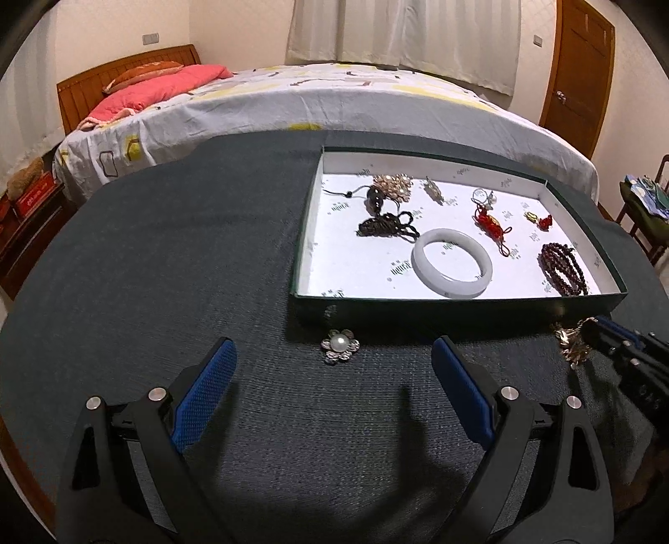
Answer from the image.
In this photo, of the spot at pixel (x=543, y=244) and the spot at pixel (x=384, y=150), the more distant one is the spot at pixel (x=384, y=150).
In this photo, of the spot at pixel (x=329, y=51) and the spot at pixel (x=357, y=119), the more distant one is the spot at pixel (x=329, y=51).
In this photo, of the spot at pixel (x=385, y=50) and the spot at pixel (x=266, y=465), the more distant one is the spot at pixel (x=385, y=50).
Taking depth into account, the spot at pixel (x=140, y=202) and the spot at pixel (x=266, y=465) are 0.34 m apart.
In camera coordinates, the spot at pixel (x=140, y=202) has a depth of 0.27 m.
The distance from the spot at pixel (x=543, y=244) to the spot at pixel (x=357, y=119) is 0.44 m.
